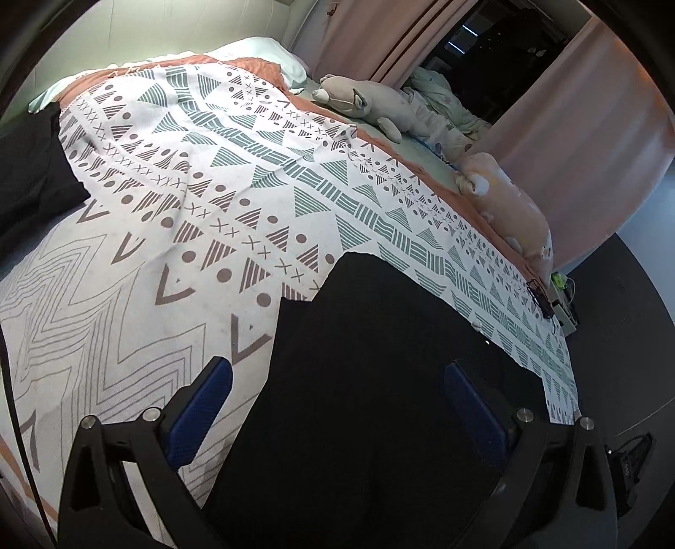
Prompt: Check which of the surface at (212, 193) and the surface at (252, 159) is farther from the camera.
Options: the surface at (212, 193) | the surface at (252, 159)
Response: the surface at (252, 159)

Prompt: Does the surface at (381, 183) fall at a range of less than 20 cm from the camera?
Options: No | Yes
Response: No

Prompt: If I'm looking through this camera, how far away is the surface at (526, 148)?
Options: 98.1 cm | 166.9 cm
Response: 98.1 cm

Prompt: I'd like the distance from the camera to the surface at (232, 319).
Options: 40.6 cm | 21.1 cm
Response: 21.1 cm

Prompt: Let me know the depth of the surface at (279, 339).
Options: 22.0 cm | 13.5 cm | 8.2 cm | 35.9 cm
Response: 22.0 cm

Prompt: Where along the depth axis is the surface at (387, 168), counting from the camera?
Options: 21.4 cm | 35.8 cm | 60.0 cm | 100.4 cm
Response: 60.0 cm

